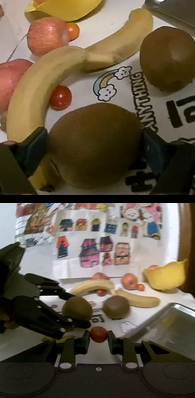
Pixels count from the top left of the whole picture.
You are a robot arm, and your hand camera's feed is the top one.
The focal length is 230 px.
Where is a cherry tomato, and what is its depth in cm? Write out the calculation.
Pixel: (60, 97)
Edge pixels: (56, 110), (66, 86)
Span in pixels = sqrt((66 - 56)^2 + (110 - 86)^2) = 26 px
Actual span ≈ 2.7 cm
Depth = focal length * actual span / span in pixels = 230 * 2.7 / 26 = 23.9 cm
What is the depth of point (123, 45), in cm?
26.3
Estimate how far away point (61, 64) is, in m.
0.224
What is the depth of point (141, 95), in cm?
21.5
